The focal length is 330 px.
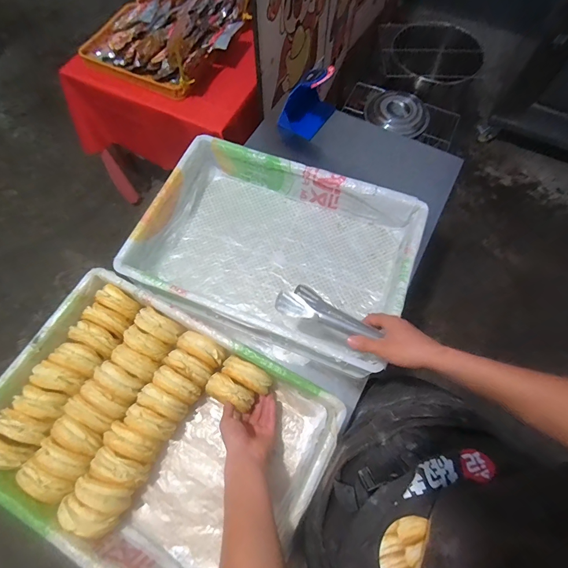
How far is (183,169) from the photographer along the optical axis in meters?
0.818

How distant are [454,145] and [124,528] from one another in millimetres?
1956

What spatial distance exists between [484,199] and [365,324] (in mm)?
1658

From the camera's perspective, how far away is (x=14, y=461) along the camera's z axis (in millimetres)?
598

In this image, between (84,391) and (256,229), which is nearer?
(84,391)

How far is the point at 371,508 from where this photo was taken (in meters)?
0.376

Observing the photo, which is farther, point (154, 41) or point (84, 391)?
point (154, 41)

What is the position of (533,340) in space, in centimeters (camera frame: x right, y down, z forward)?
(118.6, 27.1, 157.4)

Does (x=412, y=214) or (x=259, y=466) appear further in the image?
(x=412, y=214)

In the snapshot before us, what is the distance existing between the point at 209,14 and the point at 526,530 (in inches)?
66.40

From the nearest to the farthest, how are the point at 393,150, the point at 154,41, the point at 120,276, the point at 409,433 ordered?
1. the point at 409,433
2. the point at 120,276
3. the point at 393,150
4. the point at 154,41

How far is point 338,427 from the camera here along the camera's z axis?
1.925ft

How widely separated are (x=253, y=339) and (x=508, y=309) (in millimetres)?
1538

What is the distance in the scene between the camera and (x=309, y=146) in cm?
103.8

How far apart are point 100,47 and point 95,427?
1.348 m

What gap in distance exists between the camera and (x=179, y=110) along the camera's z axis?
47.28 inches

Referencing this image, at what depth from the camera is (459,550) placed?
0.786 feet

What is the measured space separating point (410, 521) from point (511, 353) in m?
1.356

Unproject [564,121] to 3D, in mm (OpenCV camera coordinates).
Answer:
(1540, -895, 1816)

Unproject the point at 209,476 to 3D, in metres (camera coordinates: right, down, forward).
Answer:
(-0.148, 0.381, 0.655)

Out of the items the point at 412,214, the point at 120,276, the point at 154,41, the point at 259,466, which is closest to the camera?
the point at 259,466

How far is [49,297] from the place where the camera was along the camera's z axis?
1.710m

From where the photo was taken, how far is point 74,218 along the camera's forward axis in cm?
180.2
